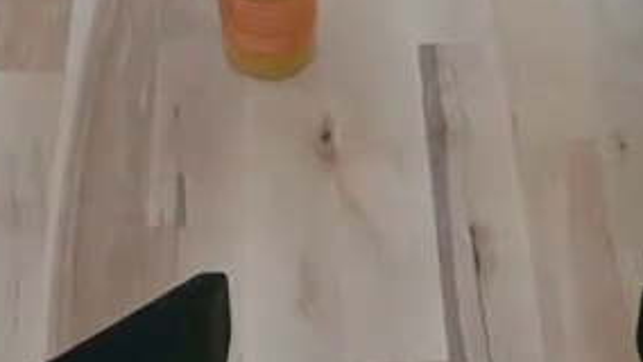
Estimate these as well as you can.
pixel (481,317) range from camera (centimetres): 33.3
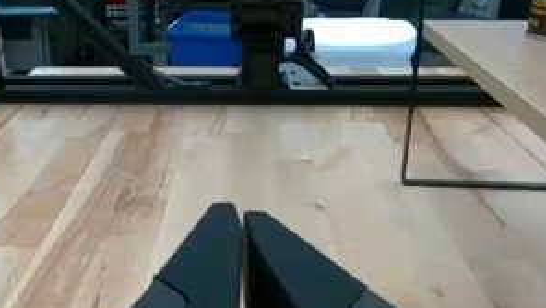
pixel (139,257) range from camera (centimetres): 43.5
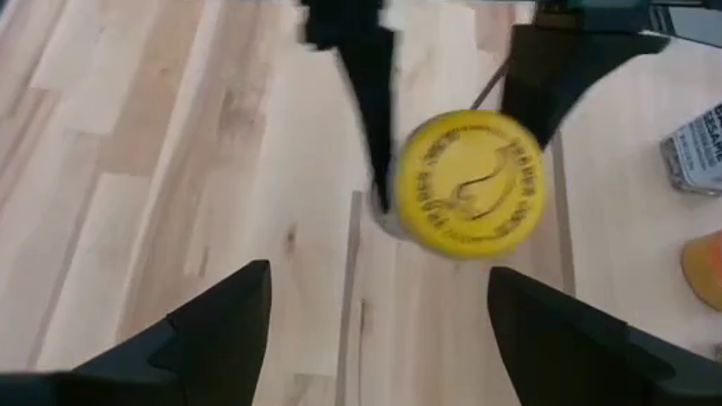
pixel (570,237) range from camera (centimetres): 27.9
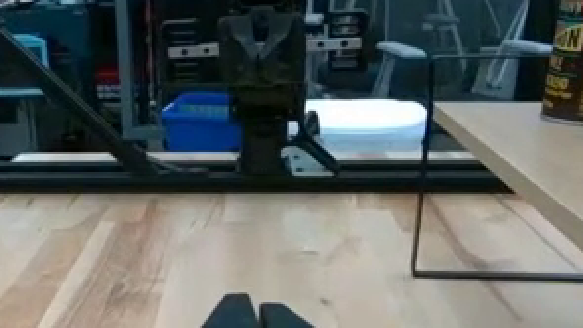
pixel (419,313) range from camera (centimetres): 49.8
